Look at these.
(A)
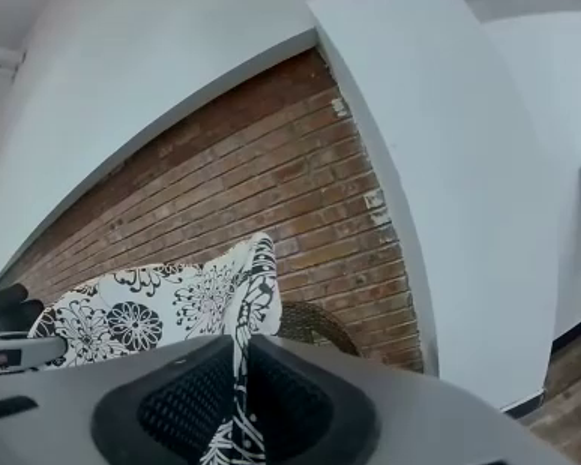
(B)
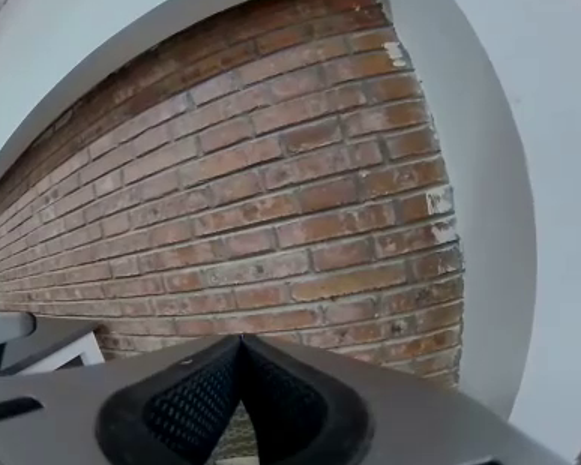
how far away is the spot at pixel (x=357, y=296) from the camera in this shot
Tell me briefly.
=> I'd say 0.463 m.
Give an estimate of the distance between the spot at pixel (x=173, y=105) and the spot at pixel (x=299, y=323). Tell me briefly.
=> About 0.585 m apart.
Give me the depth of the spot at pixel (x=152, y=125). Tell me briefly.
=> I'd estimate 0.458 m.
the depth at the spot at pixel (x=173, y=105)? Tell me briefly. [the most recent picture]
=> Close to 0.447 m.
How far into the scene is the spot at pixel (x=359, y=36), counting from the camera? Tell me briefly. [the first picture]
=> I'd say 0.465 m.
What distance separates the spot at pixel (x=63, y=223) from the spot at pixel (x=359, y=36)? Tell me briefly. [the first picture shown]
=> Close to 1.744 m.
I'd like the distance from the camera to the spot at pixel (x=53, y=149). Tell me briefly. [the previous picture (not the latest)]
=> Estimated at 0.740 m.
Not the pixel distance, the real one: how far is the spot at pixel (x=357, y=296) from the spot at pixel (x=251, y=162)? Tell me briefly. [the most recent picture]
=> Somewhere around 0.352 m.
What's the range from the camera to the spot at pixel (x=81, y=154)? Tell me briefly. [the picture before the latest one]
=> It's roughly 0.712 m from the lens.
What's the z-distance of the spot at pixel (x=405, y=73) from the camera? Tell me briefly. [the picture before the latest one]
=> 0.466 m, roughly.
